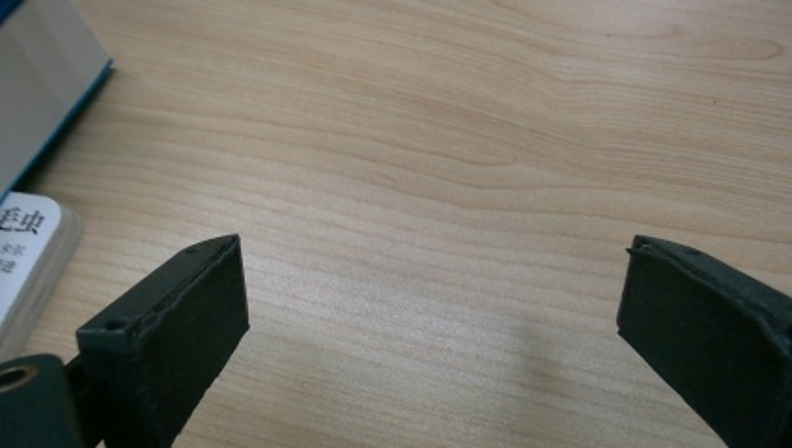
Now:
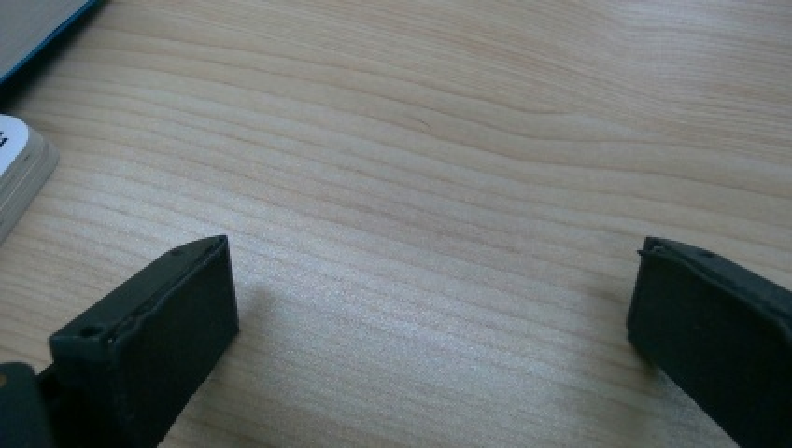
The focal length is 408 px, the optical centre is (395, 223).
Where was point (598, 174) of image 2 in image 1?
[534, 217]
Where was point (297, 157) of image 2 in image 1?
[286, 215]
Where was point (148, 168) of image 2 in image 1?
[161, 232]
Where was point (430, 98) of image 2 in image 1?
[395, 155]
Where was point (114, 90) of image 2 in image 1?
[124, 161]
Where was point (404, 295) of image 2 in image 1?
[379, 329]
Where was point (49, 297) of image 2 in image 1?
hidden
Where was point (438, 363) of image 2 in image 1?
[407, 382]
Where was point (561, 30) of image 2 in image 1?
[504, 87]
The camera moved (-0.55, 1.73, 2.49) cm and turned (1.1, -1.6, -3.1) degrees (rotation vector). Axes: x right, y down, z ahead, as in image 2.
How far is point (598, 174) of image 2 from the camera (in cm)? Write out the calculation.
Match in image 1: (534, 217)
Lens distortion: small
Without the rotation = (534, 217) rotated by (-1.1, 1.6, 3.1) degrees = (547, 233)
Parallax in y = 233 - 174 = 59 px
Pixels from centre = 233 - 223 = 10 px
Depth = (focal length · move down - pixels from centre · move ahead) / parallax = (408 · 1.73 - 10 · 2.49) / 59 = (705.84 - 24.9) / 59 = 680.94 / 59 = 11.5 cm
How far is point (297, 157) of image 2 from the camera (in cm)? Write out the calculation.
Match in image 1: (286, 215)
Lens distortion: small
Without the rotation = (286, 215) rotated by (-1.1, 1.6, 3.1) degrees = (299, 217)
Parallax in y = 217 - 157 = 60 px
Pixels from centre = 217 - 223 = -6 px
Depth = (focal length · move down - pixels from centre · move ahead) / parallax = (408 · 1.73 - (-6) · 2.49) / 60 = (705.84 - (-14.94)) / 60 = 720.78 / 60 = 12.0 cm
